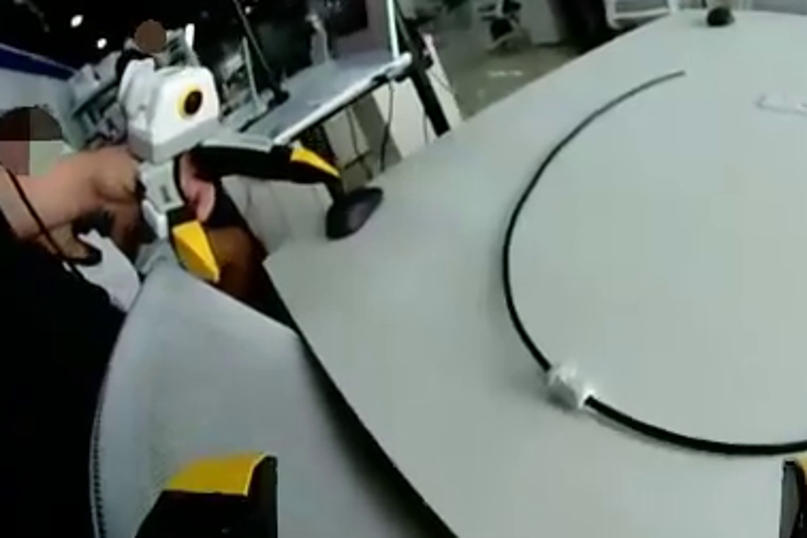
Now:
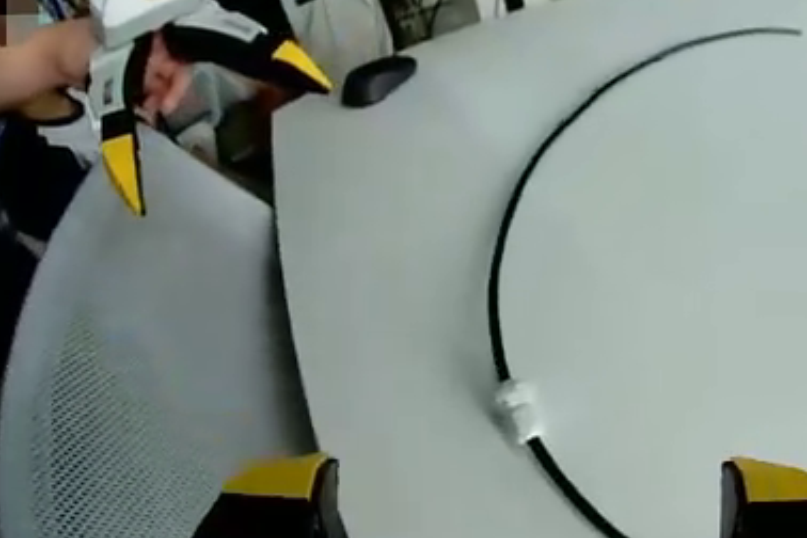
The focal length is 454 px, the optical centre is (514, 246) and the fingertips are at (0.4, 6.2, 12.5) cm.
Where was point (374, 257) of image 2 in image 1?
[405, 331]
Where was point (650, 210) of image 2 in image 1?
[611, 231]
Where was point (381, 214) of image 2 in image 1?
[397, 302]
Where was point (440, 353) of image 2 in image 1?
[489, 373]
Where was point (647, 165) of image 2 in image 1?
[598, 203]
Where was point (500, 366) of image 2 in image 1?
[542, 362]
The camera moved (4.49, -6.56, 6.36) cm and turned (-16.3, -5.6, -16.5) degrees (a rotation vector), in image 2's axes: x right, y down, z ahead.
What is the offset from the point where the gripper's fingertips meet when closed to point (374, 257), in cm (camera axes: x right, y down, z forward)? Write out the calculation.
Match in image 1: (405, 331)
Lens distortion: small
Without the rotation = (405, 331) rotated by (16.3, 5.6, 16.5) degrees = (450, 175)
Disparity in y = 175 - 257 = -82 px
Pixels from centre = 175 - 246 = -71 px
Depth = (focal length * move down - pixels from centre * move ahead) / disparity = (454 * (-6.56) - (-71) * 6.36) / (-82) = (-2978.24 - (-451.56)) / (-82) = -2526.68 / (-82) = 30.8 cm
Right of the camera: about -9.8 cm
Down from the camera: about 0.8 cm
From the fingertips = (right, down, depth) - fingertips = (-9.8, 0.8, 30.8) - (0.4, 6.2, 12.5) = (-10.2, -5.4, 18.3) cm
Would the fingertips close on that exact spot? no
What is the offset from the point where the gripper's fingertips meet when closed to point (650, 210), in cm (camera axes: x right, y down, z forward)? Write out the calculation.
Match in image 1: (611, 231)
Lens distortion: small
Without the rotation = (611, 231) rotated by (16.3, 5.6, 16.5) degrees = (683, 134)
Disparity in y = 134 - 210 = -76 px
Pixels from centre = 134 - 246 = -112 px
Depth = (focal length * move down - pixels from centre * move ahead) / disparity = (454 * (-6.56) - (-112) * 6.36) / (-76) = (-2978.24 - (-712.32)) / (-76) = -2265.92 / (-76) = 29.8 cm
Right of the camera: about 9.2 cm
Down from the camera: about -2.5 cm
From the fingertips = (right, down, depth) - fingertips = (9.2, -2.5, 29.8) - (0.4, 6.2, 12.5) = (8.8, -8.7, 17.3) cm
Would the fingertips close on that exact spot? no
